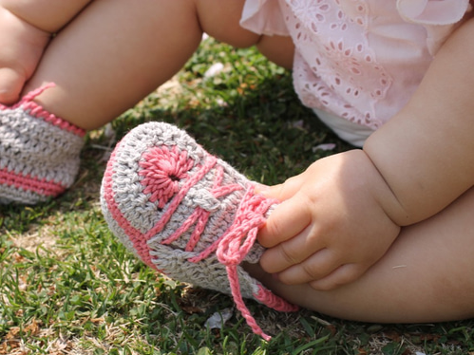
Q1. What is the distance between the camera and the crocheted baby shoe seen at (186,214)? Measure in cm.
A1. I'd estimate 43.5 cm.

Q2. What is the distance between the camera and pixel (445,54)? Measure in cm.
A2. I'd estimate 42.7 cm.

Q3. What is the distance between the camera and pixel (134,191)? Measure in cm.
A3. I'd estimate 43.0 cm.

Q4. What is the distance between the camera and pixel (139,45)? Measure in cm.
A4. I'd estimate 52.7 cm.

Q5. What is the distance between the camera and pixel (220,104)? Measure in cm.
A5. I'd estimate 61.8 cm.

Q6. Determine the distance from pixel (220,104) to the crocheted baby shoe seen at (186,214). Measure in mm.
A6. Estimated: 195 mm.

